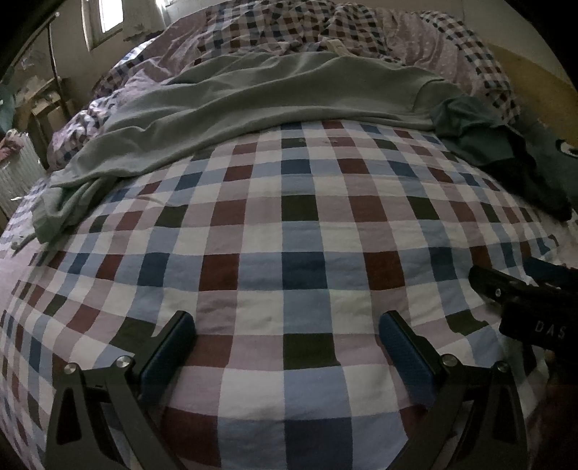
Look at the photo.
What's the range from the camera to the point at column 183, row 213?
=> It's 0.159 m away.
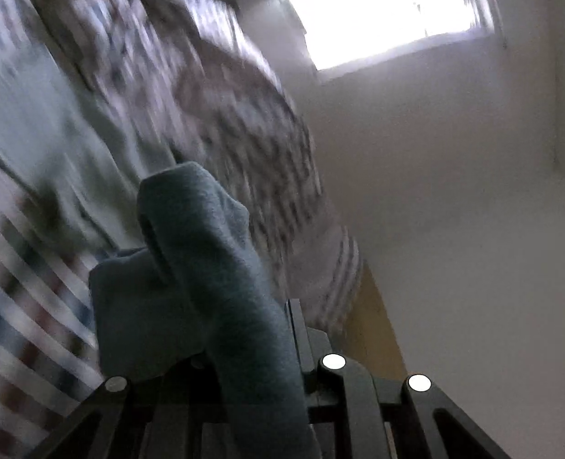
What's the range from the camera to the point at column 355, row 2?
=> It's 0.978 m away.
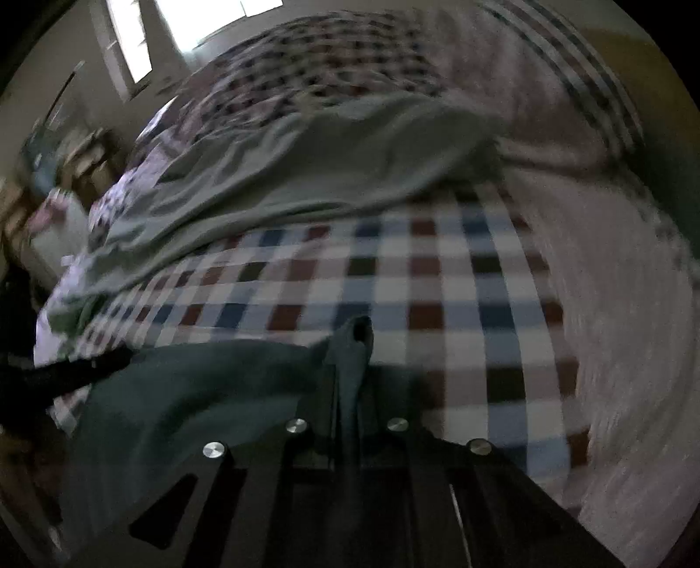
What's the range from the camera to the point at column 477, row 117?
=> It's 0.199 m away.
